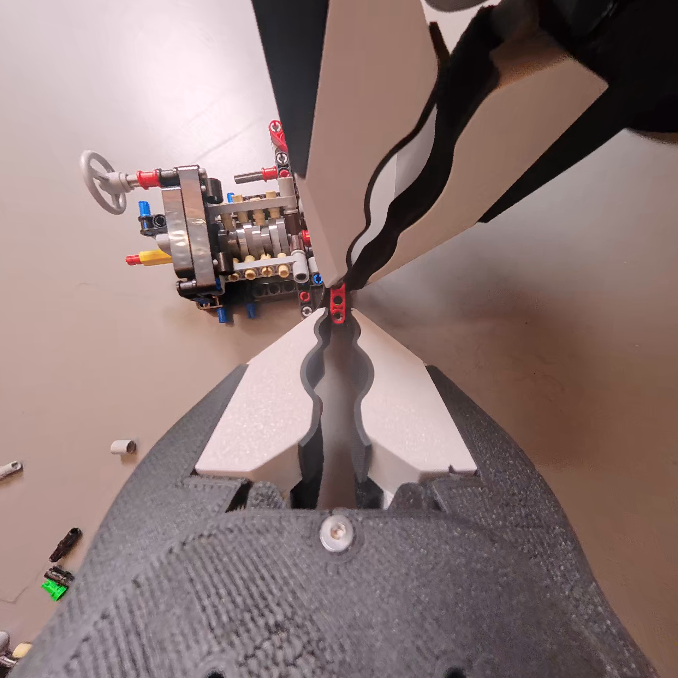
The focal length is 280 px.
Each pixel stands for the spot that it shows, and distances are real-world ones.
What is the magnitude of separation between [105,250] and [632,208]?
334 mm

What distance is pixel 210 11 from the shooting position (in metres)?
0.184

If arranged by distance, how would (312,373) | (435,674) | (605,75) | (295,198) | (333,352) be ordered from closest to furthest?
1. (435,674)
2. (605,75)
3. (312,373)
4. (295,198)
5. (333,352)

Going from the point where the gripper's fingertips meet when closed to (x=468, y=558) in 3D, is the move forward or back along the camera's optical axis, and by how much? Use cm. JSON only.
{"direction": "back", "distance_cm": 10.5}

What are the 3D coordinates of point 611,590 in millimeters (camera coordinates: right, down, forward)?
(158, 146, 165)

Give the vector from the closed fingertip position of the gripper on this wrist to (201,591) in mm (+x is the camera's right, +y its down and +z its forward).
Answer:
(-21, 53, -109)

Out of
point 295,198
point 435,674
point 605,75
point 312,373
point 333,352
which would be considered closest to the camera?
point 435,674

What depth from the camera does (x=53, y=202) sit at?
0.168m

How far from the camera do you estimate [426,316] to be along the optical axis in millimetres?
175

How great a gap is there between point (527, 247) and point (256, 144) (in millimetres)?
184

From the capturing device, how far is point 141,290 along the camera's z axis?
0.545ft

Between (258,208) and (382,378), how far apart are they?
0.104m

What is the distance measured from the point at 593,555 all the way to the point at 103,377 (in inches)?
11.83

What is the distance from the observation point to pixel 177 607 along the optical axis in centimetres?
4.2

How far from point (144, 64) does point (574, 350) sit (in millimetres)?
324

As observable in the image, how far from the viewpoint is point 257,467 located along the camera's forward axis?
6.4 centimetres

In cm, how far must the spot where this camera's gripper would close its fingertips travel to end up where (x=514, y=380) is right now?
11.7

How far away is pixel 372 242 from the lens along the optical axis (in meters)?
0.120

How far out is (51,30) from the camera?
17.7 cm

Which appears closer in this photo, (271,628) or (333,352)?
(271,628)

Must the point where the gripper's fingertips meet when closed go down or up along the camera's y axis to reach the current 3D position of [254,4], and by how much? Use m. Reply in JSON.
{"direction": "up", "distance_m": 0.044}

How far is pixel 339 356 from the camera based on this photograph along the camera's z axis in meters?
0.170

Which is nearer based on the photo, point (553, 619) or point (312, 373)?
point (553, 619)

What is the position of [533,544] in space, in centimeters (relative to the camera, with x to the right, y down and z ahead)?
(3.6, 3.8, 5.2)

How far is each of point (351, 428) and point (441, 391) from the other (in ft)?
0.300

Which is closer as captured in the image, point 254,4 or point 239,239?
point 254,4

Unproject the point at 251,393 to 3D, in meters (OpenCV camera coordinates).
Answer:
(-0.026, 0.016, 0.084)
